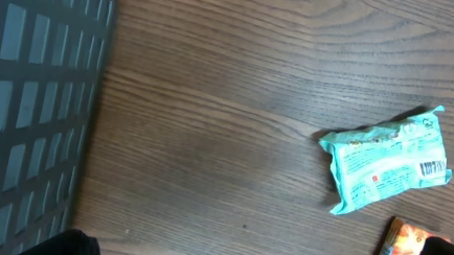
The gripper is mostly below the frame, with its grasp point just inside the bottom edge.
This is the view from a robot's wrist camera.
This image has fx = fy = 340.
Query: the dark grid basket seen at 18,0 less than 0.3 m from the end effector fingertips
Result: yes
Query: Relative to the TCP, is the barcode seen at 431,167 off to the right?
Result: yes
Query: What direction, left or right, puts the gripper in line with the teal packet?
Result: right
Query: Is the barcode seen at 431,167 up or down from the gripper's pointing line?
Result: down
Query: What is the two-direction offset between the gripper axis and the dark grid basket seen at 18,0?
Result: 0.112 m to the left and 0.058 m up
